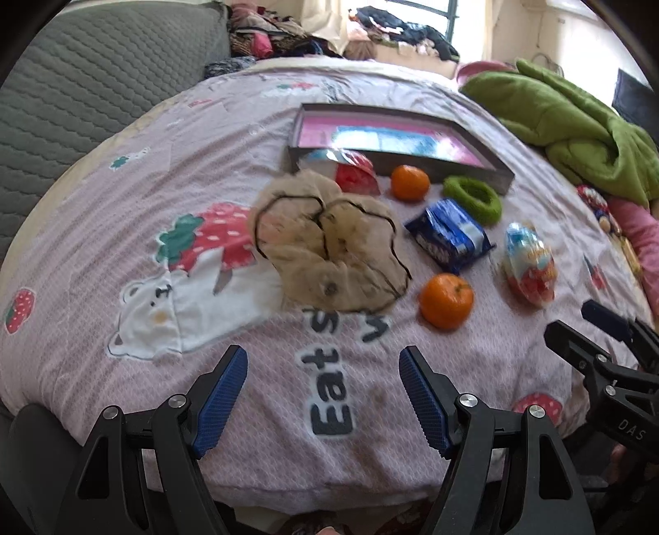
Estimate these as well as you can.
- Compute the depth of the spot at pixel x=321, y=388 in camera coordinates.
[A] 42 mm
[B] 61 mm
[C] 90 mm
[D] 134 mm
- D
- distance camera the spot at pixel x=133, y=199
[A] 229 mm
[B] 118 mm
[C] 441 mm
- A
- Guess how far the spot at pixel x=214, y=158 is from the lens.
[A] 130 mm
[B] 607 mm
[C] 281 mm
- C
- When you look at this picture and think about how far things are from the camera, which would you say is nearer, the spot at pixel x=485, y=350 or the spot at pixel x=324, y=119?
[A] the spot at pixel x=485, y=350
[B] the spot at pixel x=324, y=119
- A
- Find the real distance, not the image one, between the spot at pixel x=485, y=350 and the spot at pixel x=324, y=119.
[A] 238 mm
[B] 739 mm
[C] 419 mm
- C
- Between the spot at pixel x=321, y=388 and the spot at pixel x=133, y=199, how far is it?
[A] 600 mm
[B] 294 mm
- B
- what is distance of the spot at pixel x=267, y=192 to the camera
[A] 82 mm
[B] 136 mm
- B
